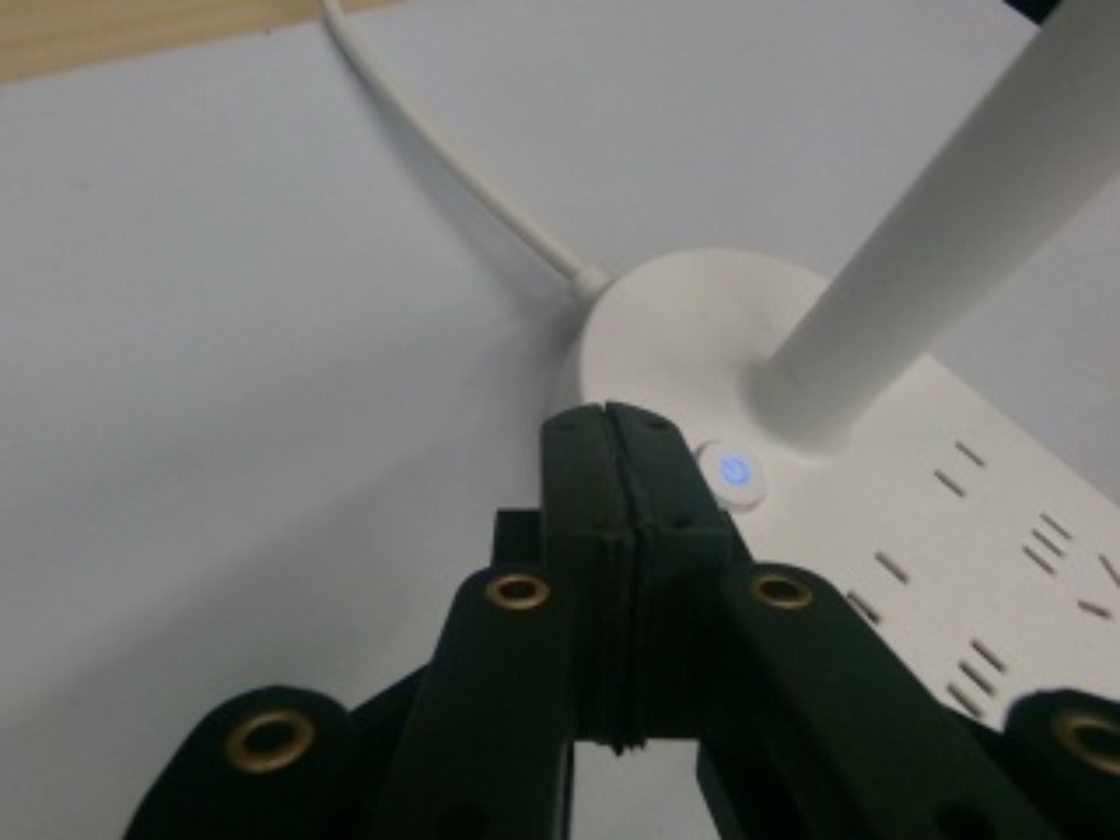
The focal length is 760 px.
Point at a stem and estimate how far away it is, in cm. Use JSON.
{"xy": [999, 194], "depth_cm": 11.3}
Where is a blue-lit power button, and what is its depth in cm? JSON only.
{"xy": [733, 470], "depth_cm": 15.6}
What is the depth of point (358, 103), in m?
0.240
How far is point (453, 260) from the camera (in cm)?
21.3
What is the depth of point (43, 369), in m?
0.166
